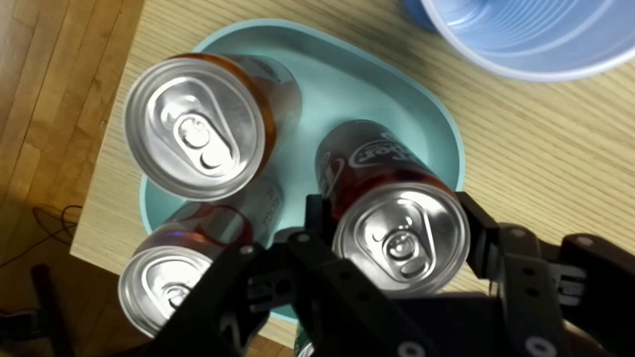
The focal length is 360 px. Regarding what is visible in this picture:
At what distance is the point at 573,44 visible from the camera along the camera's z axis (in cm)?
12.9

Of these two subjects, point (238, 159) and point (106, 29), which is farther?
point (106, 29)

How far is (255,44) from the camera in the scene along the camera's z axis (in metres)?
0.213

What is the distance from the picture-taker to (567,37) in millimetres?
135

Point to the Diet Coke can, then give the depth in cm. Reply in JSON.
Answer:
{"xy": [153, 282], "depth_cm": 16.0}

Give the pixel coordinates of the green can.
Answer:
(302, 342)

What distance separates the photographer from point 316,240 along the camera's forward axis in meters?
0.123

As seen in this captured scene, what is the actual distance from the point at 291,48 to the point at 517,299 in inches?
7.09

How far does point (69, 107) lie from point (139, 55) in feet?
3.155

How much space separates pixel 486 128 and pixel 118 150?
0.830ft

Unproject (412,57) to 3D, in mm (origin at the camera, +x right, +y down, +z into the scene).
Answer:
(58, -75, 226)

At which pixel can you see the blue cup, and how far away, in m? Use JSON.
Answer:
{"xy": [526, 34], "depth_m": 0.157}

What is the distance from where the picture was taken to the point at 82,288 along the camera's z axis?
122.8 cm

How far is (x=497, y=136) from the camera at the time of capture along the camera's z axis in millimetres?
240

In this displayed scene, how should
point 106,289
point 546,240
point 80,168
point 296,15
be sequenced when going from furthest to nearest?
point 106,289
point 80,168
point 546,240
point 296,15

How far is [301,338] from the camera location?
0.177 meters

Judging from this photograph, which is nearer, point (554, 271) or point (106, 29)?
point (554, 271)

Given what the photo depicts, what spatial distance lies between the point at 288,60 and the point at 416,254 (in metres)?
0.144

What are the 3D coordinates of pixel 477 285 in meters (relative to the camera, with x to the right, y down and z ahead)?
(0.121, 0.082, 0.279)

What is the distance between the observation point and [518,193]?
0.253 metres
